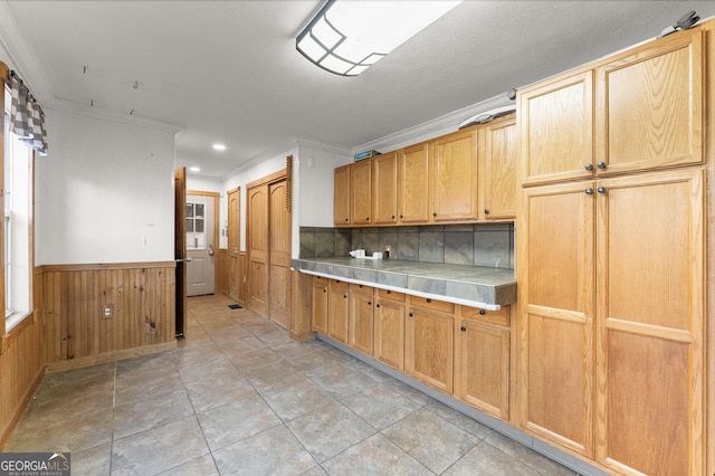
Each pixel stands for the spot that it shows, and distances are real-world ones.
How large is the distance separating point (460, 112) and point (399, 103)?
0.61 meters

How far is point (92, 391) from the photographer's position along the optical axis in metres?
2.40

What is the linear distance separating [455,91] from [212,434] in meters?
3.09

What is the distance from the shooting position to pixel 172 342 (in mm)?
3365

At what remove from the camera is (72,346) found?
9.25 ft

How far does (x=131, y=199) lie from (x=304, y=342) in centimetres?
248

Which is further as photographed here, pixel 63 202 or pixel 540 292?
pixel 63 202

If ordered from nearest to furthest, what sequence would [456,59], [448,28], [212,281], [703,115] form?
[703,115]
[448,28]
[456,59]
[212,281]

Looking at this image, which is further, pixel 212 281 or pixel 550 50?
pixel 212 281

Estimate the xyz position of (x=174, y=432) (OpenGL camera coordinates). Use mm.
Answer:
(-1186, -1266, -1911)

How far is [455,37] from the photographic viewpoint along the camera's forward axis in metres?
1.78

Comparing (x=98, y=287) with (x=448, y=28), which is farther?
(x=98, y=287)

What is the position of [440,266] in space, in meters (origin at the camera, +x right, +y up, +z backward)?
(0.79, -0.27, -2.80)

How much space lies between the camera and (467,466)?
5.45ft

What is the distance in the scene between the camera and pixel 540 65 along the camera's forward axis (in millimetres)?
2074

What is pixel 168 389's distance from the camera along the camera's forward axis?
2.46 m

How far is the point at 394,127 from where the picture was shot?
3.33 metres

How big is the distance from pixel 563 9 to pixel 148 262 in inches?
159

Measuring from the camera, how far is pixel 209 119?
3109 millimetres

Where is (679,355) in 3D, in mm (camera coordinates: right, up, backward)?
(1435, -525, -1311)

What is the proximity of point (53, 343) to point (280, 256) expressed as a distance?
2.39m

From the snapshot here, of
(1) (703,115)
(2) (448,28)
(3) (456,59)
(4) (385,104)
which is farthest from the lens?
(4) (385,104)

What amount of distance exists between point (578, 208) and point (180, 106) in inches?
130
